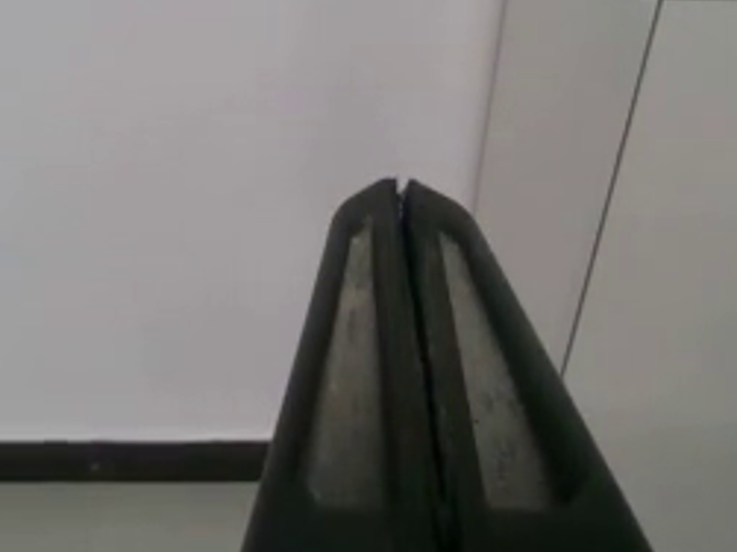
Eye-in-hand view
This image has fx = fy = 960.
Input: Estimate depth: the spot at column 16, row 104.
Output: Roughly 64.9 cm from the viewpoint.
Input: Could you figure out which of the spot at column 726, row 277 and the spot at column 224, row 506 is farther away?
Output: The spot at column 224, row 506, by depth.
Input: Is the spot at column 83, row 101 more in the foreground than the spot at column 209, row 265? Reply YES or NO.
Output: YES
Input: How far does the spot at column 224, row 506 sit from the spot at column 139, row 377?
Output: Approximately 16.1 cm.
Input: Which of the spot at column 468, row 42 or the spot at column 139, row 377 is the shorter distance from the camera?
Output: The spot at column 468, row 42 is nearer the lens.
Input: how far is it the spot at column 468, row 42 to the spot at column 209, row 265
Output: About 26.8 cm.
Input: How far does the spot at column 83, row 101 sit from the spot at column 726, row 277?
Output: approx 43.1 cm
